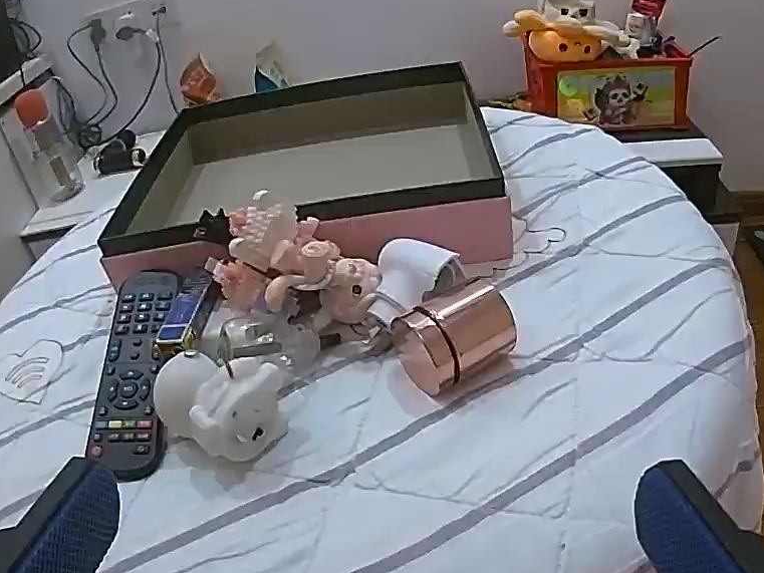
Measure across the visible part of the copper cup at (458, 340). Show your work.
Actual size ≈ 4.3 cm
Opposite edges: (433, 298), (476, 371)
Apparent size = √((476 - 433)² + (371 - 298)²) = 85 px
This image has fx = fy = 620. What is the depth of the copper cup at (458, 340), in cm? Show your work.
Depth = focal length · actual size / apparent size = 620 · 4.3 / 85 = 31.4 cm
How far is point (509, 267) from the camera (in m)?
0.399
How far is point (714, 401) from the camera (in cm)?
28.6
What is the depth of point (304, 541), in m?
0.264
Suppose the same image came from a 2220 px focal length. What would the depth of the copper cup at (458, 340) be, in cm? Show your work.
Depth = focal length · actual size / apparent size = 2220 · 4.3 / 85 = 112.3 cm
